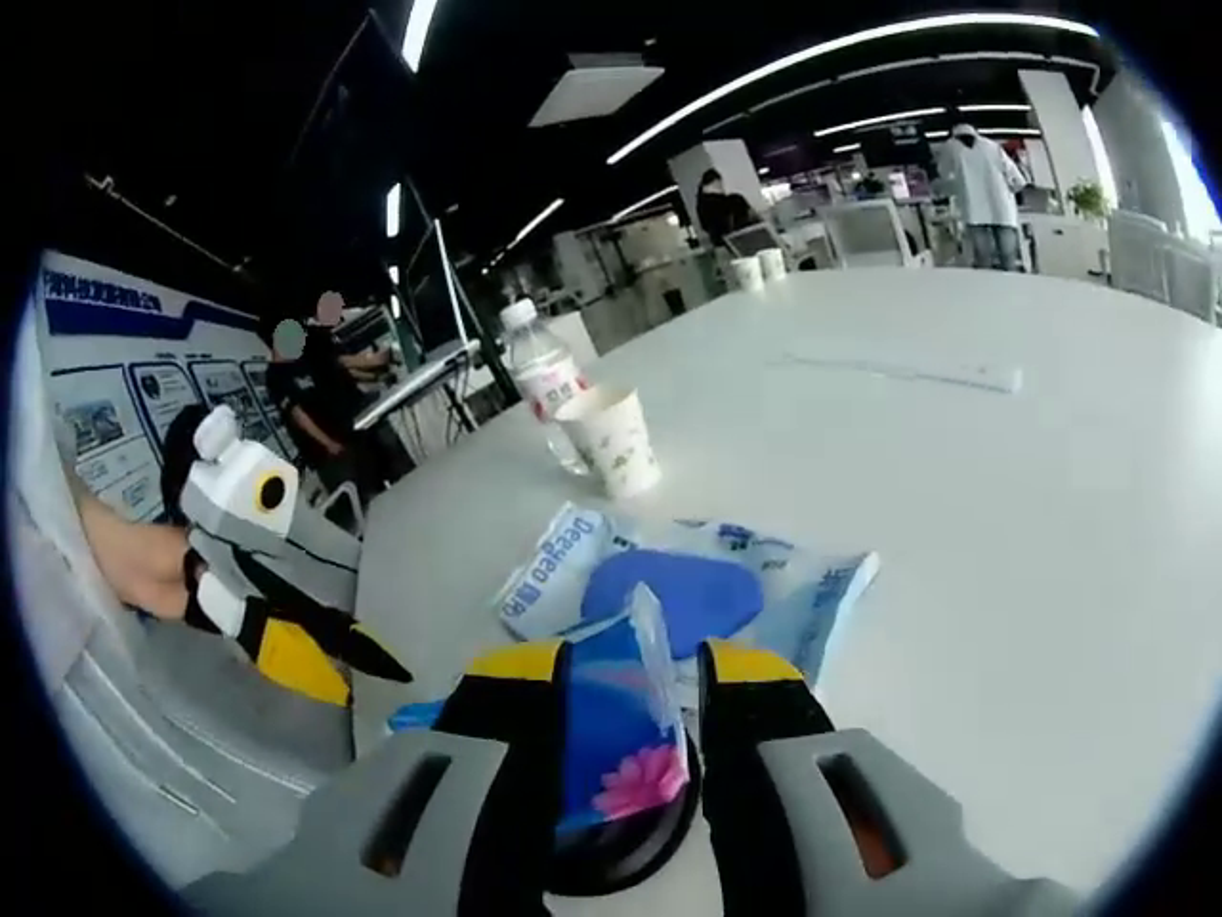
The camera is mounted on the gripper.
**Jaw opening for the paper cup at (600, 419)?
a: 0.08 m
b: 0.05 m**
b

**How long is the paper cup at (600, 419) from one end to the other?
a: 0.10 m
b: 0.05 m
c: 0.07 m**
a

**how far is the bottle at (541, 363) from the paper cup at (600, 419) in real life
a: 0.16 m
b: 0.10 m**
b

**Which is the more faraway one, the bottle or the paper cup at (600, 419)?
a: the paper cup
b: the bottle**
b

